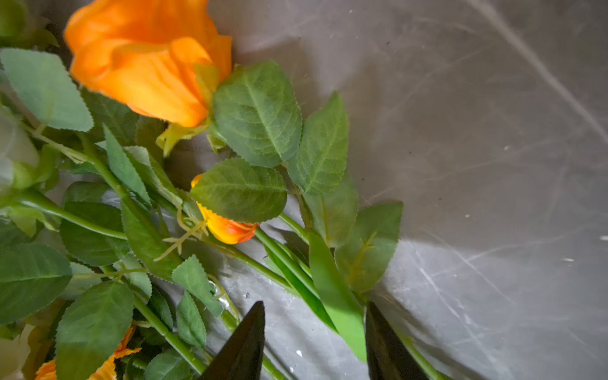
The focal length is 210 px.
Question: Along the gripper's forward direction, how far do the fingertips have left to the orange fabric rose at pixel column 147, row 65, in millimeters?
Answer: roughly 34 mm

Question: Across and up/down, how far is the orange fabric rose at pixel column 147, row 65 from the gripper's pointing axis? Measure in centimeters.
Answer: left by 6.6 cm, then up by 9.2 cm

